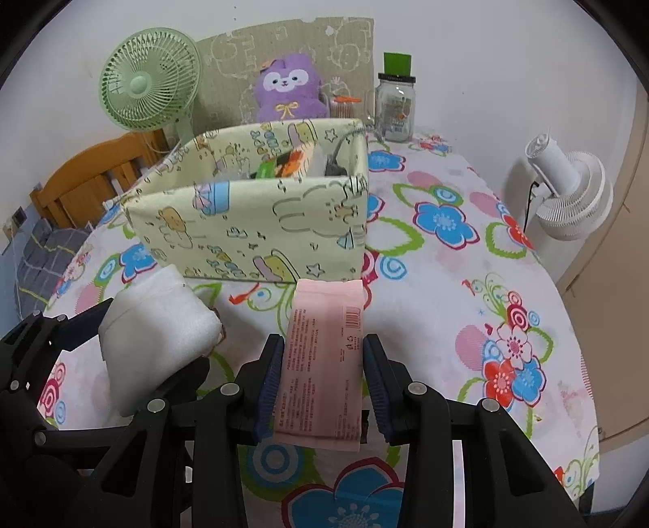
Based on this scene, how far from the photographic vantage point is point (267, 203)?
0.142 meters

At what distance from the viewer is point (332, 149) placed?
0.247m

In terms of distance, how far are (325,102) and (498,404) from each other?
0.588 meters

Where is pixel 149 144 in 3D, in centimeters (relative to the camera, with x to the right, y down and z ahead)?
(-46.5, -35.8, 48.0)

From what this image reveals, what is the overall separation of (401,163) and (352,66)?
0.298 m

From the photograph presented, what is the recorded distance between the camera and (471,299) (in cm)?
18.9

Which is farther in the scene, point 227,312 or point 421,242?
point 421,242

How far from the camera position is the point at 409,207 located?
27.4cm

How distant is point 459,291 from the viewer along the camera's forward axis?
0.196 meters

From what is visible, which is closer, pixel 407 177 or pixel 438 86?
pixel 407 177

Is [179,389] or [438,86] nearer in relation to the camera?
[179,389]

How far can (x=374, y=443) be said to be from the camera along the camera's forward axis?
12.8 centimetres

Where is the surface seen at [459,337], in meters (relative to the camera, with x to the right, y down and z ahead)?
(0.106, 0.046, 0.168)

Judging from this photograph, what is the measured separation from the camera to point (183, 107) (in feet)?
1.057

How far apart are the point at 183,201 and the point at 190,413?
131 millimetres

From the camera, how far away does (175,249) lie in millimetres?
183

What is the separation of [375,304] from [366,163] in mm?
106
